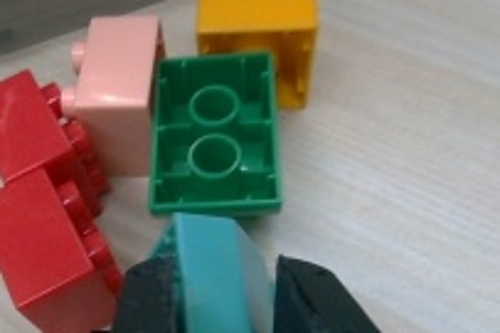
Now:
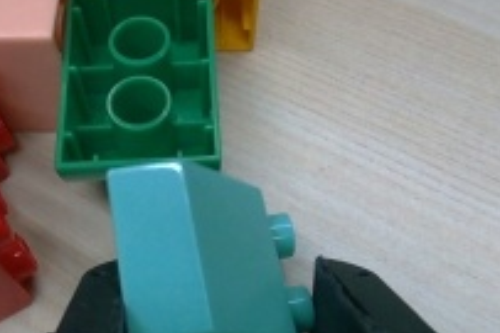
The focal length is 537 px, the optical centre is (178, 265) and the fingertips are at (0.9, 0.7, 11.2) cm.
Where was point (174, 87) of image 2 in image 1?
[241, 141]
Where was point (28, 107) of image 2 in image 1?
[125, 159]
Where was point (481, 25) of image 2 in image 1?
out of view
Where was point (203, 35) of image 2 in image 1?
[265, 100]
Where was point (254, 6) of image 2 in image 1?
[308, 72]
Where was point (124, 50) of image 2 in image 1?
[201, 112]
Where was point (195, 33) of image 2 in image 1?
[258, 96]
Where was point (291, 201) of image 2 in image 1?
[339, 235]
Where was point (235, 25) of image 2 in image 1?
[290, 88]
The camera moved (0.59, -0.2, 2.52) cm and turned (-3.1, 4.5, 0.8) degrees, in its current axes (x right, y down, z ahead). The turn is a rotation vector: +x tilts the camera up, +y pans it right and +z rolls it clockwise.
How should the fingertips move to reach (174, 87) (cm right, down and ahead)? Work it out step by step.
Same point in image 1: (241, 141)
Lens distortion: small
Without the rotation = (241, 141) rotated by (3.1, -4.5, -0.8) degrees = (197, 110)
Disparity in x = 197 - 174 = 23 px
Pixels from centre = 197 - 178 = 19 px
Depth = (focal length * move right - pixels from centre * move ahead) / disparity = (537 * 0.59 - 19 * 2.52) / 23 = (316.83 - 47.88) / 23 = 268.95 / 23 = 11.7 cm
Right of the camera = (x - centre x) * depth / focal length = (174 - 178) * 11.7 / 537 = -0.1 cm
Down from the camera = (y - centre y) * depth / focal length = (87 - 265) * 11.7 / 537 = -3.9 cm
From the fingertips = (right, down, depth) - fingertips = (-0.1, -3.9, 11.7) - (0.9, 0.7, 11.2) = (-1.0, -4.6, 0.5) cm
Would the fingertips close on that exact spot? no
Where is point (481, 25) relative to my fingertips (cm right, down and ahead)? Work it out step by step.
Same point in image 1: out of view, so can't triangulate
Depth by eye ≈ 14.0 cm
Right of the camera = (x - centre x) * depth / focal length = (481 - 178) * 14.0 / 537 = 7.9 cm
Down from the camera = (y - centre y) * depth / focal length = (25 - 265) * 14.0 / 537 = -6.3 cm
From the fingertips = (right, down, depth) - fingertips = (7.9, -6.3, 14.0) - (0.9, 0.7, 11.2) = (7.0, -7.0, 2.8) cm
Would the fingertips close on that exact spot? no
